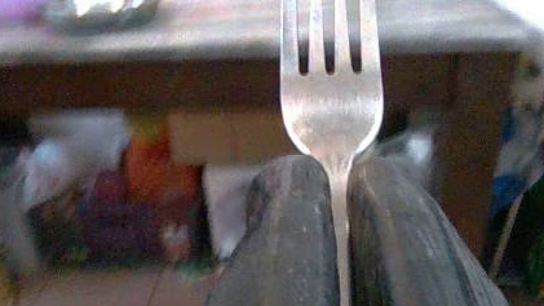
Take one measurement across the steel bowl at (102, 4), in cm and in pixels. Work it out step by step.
Physical size ≈ 14.1 cm
Endpoints: (45, 8), (158, 1)
Size in pixels = sqrt((158 - 45)^2 + (8 - 1)^2) = 113 px
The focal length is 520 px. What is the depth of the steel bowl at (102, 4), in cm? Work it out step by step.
Depth = focal length * physical size / size in pixels = 520 * 14.1 / 113 = 64.9 cm
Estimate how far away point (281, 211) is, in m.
0.077
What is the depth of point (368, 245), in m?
0.072
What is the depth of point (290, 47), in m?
0.130
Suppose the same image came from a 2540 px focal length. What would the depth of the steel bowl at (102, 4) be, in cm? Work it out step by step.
Depth = focal length * physical size / size in pixels = 2540 * 14.1 / 113 = 316.9 cm
